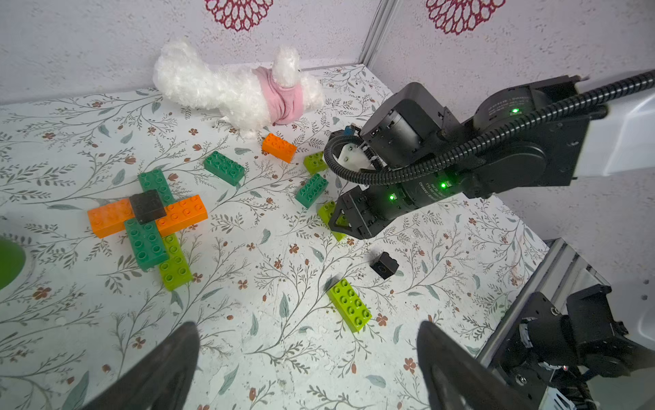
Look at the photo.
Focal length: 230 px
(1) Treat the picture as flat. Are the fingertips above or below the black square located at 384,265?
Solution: Below.
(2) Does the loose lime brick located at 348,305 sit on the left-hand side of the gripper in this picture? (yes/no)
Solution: no
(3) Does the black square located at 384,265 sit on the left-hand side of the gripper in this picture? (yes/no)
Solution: no
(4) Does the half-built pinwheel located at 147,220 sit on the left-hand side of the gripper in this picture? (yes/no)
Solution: yes
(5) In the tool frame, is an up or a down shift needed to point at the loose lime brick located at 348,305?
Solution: Down.
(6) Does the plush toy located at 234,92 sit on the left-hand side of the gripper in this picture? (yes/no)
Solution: yes
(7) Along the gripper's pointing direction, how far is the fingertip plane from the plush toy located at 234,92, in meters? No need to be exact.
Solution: Roughly 0.37 m.
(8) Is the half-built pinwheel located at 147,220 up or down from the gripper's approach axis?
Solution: Down.
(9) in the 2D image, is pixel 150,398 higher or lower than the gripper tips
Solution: Lower.
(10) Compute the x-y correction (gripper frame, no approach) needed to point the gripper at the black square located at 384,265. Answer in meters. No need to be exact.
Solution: Right 0.12 m; down 0.17 m.
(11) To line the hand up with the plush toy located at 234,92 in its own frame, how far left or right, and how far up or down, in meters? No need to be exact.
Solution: Left 0.13 m; up 0.07 m.
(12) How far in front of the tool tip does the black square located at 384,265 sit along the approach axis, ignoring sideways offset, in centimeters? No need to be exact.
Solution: About 23 cm.
